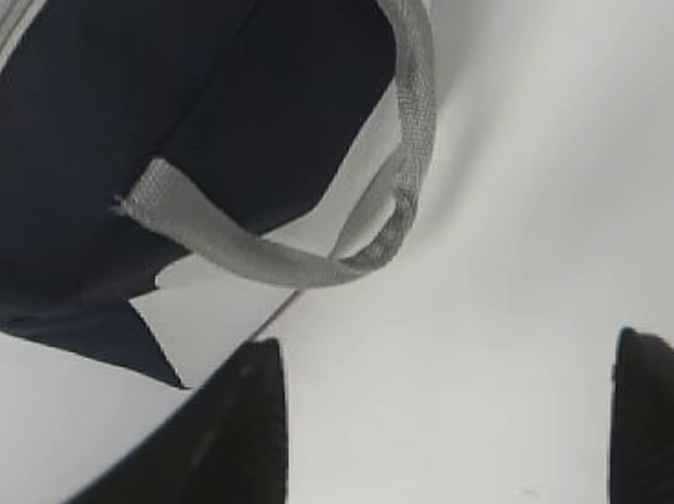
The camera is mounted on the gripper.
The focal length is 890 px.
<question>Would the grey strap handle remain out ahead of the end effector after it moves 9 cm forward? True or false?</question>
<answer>True</answer>
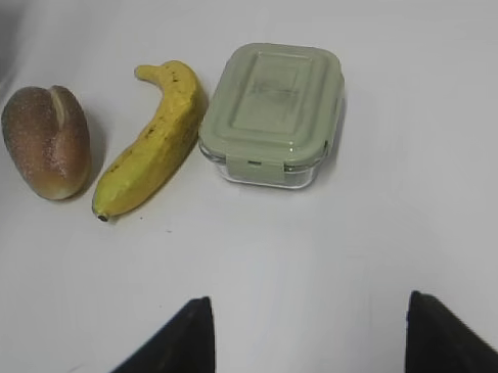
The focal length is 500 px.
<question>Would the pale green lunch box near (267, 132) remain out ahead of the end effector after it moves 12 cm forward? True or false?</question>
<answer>True</answer>
